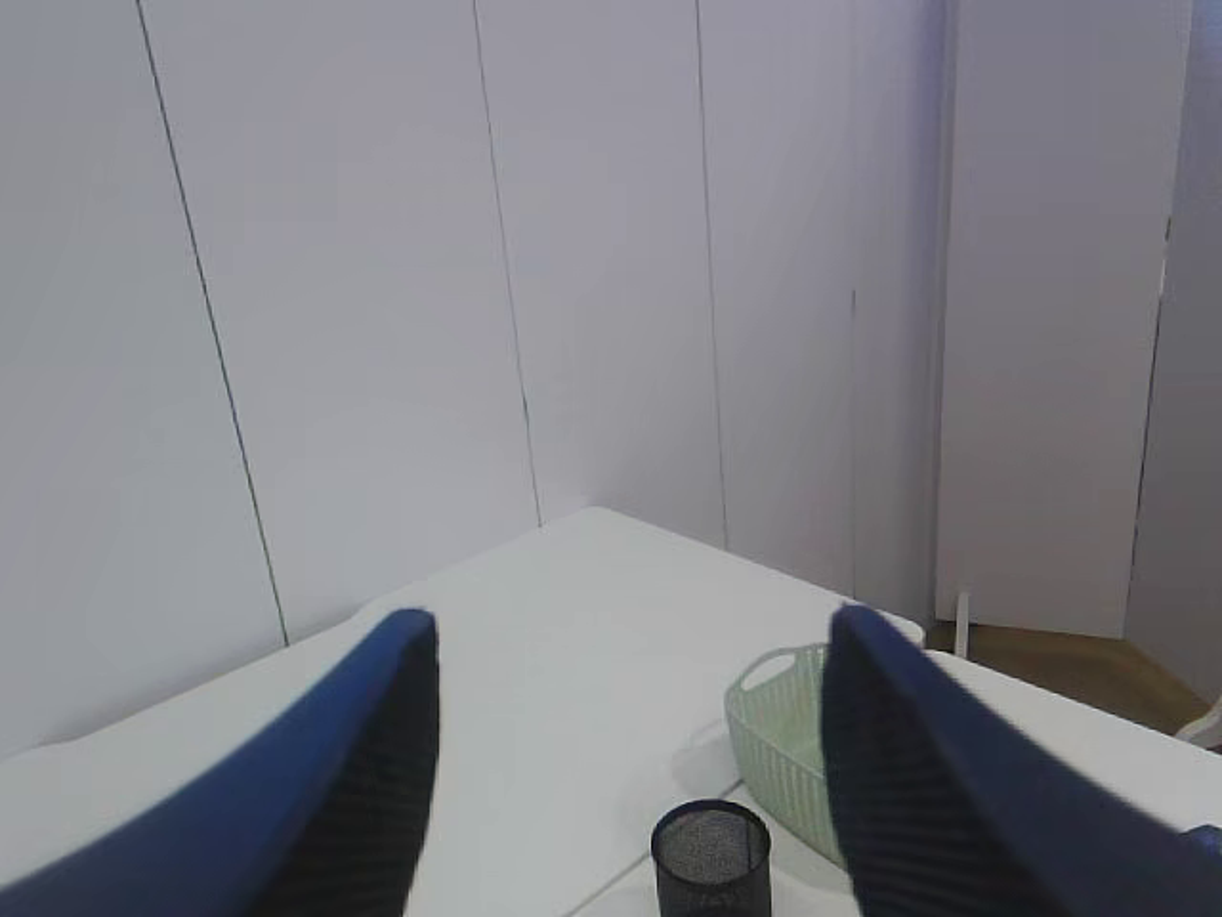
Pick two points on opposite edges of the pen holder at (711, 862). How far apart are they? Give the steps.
Real size ≈ 8.2 cm
Opposite edges: (652, 857), (768, 857)
Size in the image = 768 − 652 = 116 px
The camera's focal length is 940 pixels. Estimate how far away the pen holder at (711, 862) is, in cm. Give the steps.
Distance from the camera = focal length × real size ÷ size in the image = 940 × 8.2 ÷ 116 = 66.4 cm
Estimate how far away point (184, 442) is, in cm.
106.2
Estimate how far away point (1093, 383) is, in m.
1.883
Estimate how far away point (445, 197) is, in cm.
120.6
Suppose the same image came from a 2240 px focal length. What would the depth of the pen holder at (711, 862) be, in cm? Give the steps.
Distance from the camera = focal length × real size ÷ size in the image = 2240 × 8.2 ÷ 116 = 158.3 cm
